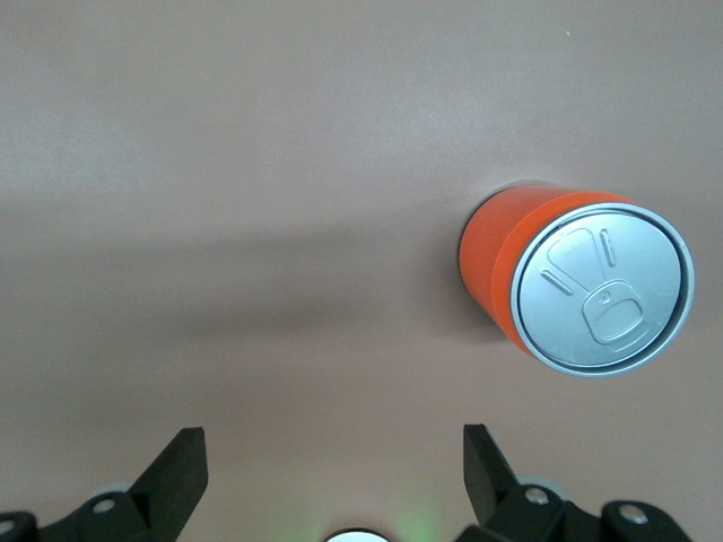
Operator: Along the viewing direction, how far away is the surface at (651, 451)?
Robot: 25.7 inches
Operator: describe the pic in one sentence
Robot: An orange can with a silver pull-tab lid stands on a plain greyish surface, with two black gripper fingers at the bottom edge.
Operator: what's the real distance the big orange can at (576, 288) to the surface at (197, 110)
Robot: 19.4 inches
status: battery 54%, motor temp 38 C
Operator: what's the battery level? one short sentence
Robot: The battery is at 54%.
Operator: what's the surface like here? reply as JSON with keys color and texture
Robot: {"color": "greyish beige", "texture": "smooth, slightly shiny"}
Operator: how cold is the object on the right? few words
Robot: Can't tell from a photo.
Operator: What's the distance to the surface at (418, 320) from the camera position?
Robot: 24.3 inches
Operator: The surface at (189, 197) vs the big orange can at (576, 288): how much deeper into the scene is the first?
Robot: 7.5 inches
